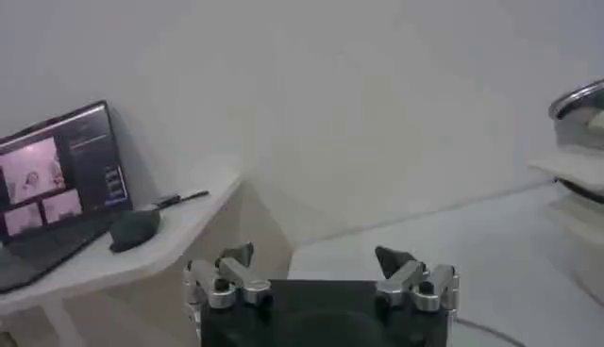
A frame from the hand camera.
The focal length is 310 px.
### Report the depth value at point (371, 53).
The camera is 0.587 meters from point (371, 53).

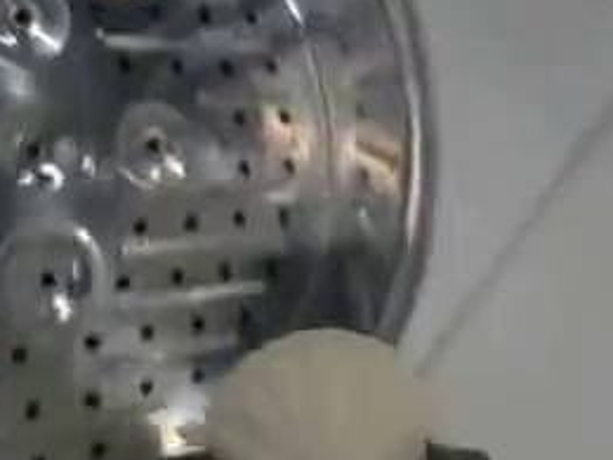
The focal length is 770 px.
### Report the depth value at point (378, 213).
The camera is 0.327 meters from point (378, 213).

